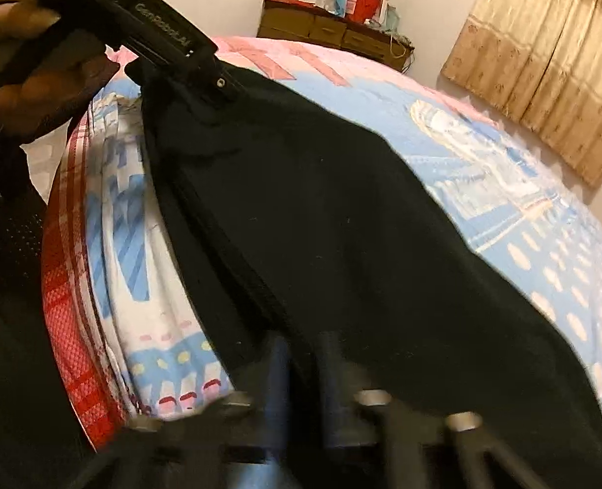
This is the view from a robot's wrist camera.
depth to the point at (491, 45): 1556 mm
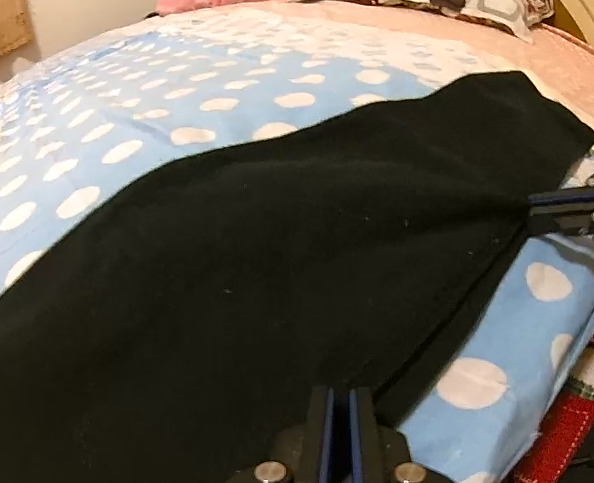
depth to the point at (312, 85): 330 mm
